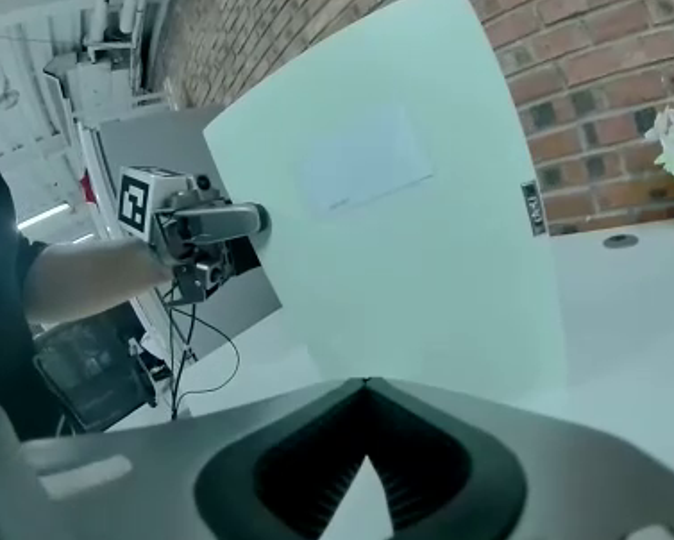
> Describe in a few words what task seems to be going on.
Handling a large pale green sheet with grippers
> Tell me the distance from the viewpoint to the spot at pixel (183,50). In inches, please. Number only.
46.1
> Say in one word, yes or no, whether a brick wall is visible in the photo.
Yes
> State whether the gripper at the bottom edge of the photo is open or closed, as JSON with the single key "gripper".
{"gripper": "closed"}
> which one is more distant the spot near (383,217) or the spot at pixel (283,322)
spot at pixel (283,322)
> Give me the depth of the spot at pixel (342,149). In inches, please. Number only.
7.1
